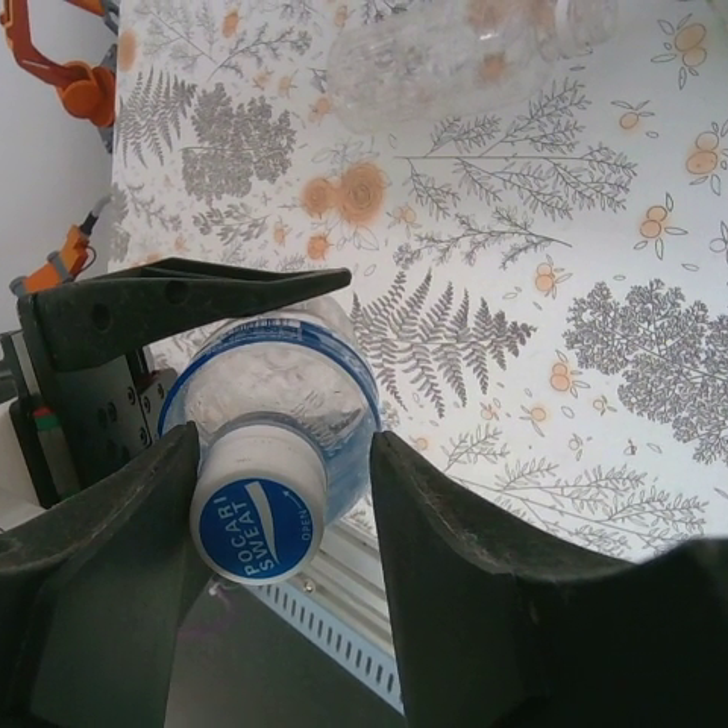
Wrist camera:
What lateral offset separates the white cap located at (261,492) from the gripper's fingertips? Report lengths in millimeters.
4 millimeters left

Check whether the bottle located at (278,390) sits less than 30 millimeters away from the jaw tips. Return a boolean.
true

